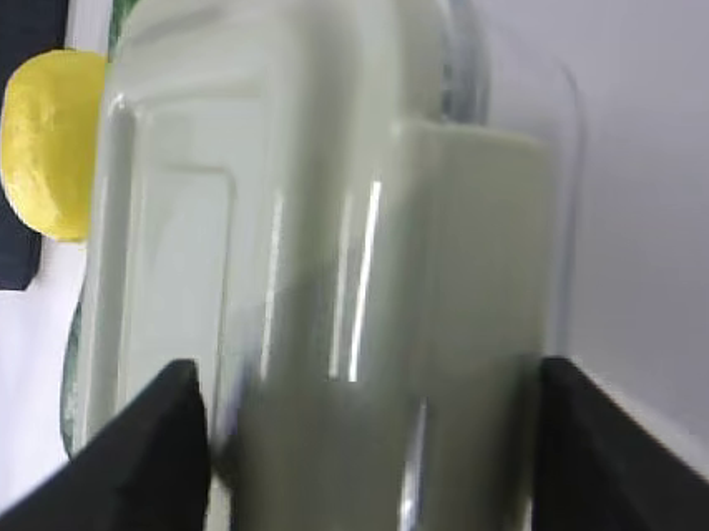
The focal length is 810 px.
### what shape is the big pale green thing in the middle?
It's boxy with rounded edges and corners.

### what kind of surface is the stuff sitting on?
A plain white surface

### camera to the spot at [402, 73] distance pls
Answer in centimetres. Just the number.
9.0

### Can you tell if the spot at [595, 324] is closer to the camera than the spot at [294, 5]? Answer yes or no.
No

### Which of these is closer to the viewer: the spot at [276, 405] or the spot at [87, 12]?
spot at [276, 405]

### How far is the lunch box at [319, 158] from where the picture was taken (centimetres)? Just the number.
9.4

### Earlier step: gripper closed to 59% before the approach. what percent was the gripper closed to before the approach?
59%

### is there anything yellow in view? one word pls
Yes

